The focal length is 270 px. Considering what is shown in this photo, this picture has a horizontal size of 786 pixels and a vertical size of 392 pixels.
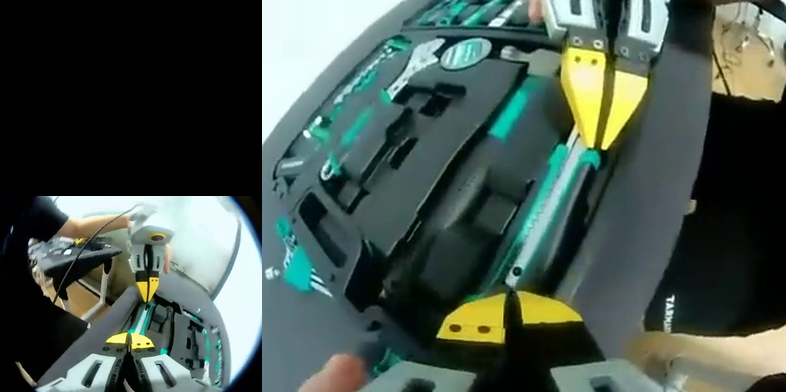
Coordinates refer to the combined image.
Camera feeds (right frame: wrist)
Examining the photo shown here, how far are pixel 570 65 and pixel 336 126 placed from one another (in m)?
0.255

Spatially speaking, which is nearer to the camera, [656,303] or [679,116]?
[679,116]

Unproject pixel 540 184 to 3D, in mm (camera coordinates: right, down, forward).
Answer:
(10, -7, 156)

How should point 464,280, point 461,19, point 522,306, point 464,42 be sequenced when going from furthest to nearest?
point 461,19
point 464,42
point 464,280
point 522,306

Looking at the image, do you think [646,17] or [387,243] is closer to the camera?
[646,17]

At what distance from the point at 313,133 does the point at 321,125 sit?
0.014 metres

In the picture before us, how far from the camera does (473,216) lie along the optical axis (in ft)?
0.538

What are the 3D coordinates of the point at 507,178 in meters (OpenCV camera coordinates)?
(-0.010, -0.011, 0.163)

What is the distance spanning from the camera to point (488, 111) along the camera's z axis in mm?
190

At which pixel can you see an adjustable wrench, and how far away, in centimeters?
(416,63), 24.8 centimeters

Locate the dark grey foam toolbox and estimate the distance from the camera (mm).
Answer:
[389, 207], 168 mm

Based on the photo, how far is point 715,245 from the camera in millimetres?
251

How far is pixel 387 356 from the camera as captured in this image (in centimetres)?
13.9

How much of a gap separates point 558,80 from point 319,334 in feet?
1.025

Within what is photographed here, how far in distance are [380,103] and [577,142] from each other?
0.654 feet

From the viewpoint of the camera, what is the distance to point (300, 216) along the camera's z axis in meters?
0.182

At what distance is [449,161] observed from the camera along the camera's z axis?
0.576ft

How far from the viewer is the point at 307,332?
0.168m

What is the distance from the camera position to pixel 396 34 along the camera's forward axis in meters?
0.308
